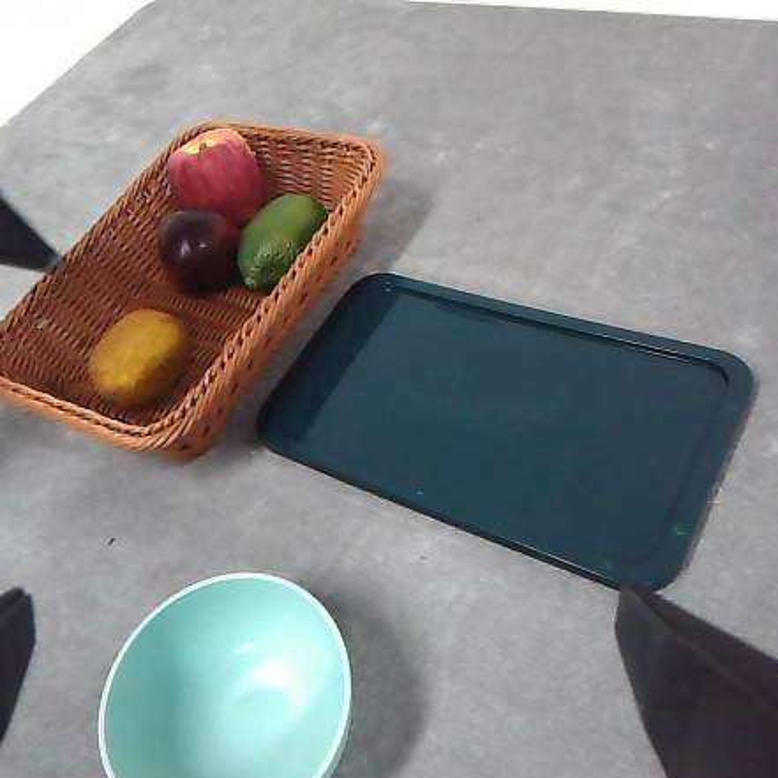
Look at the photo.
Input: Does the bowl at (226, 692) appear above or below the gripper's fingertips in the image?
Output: The bowl at (226, 692) appears below the gripper's fingertips in the image.
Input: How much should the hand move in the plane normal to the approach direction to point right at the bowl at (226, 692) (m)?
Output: Aligning the claw with the bowl at (226, 692) in the gripper's own frame takes 0.051m to the left and 0.208m down.
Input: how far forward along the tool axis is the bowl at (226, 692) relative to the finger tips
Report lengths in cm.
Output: 22.9cm forward.
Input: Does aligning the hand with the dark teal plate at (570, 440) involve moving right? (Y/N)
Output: Y
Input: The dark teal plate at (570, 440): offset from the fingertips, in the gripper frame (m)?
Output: The gripper should go 0.140m to the right, 0.103m down and 0.316m forward.
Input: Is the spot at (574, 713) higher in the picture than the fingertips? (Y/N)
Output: N.
